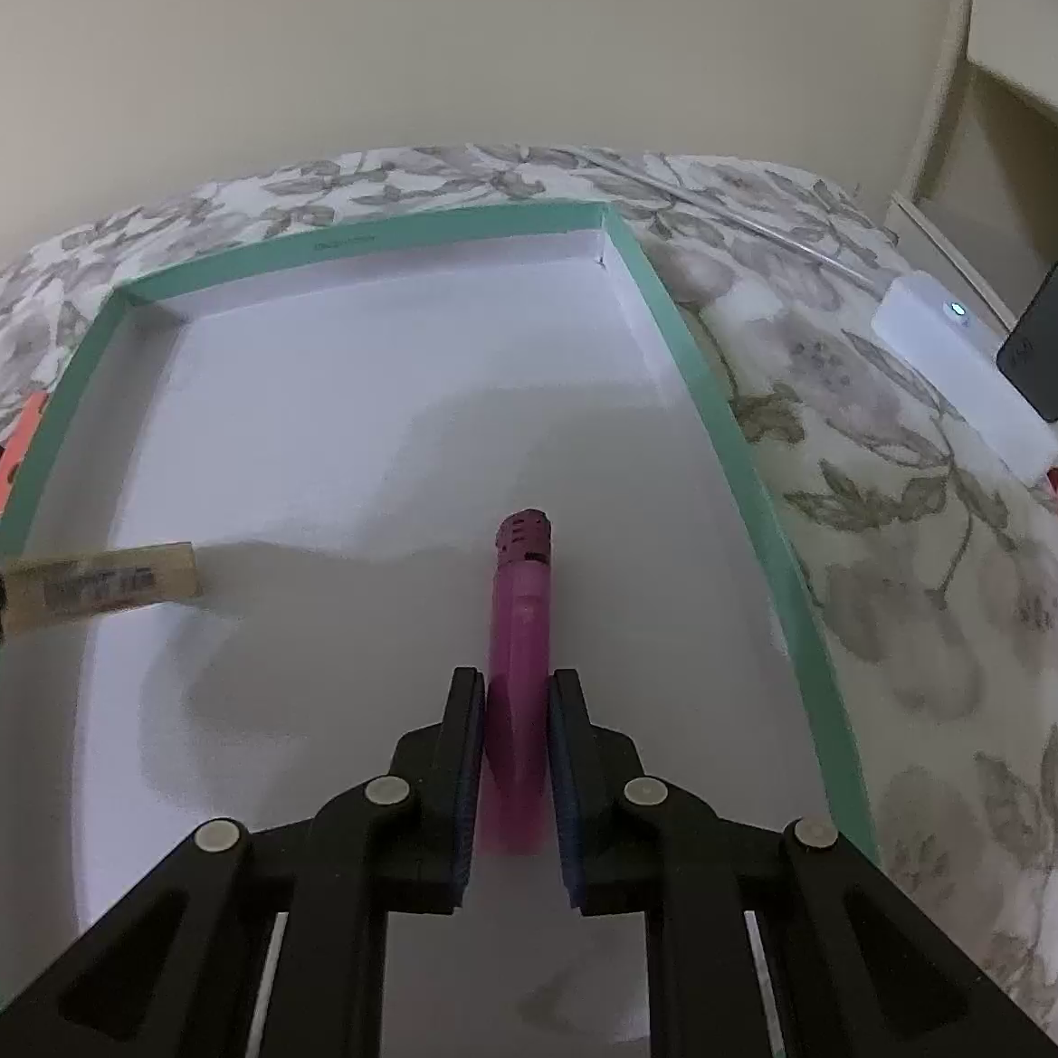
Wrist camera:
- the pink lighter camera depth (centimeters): 11.3
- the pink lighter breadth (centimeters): 1.2
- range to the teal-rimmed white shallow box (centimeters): 18.4
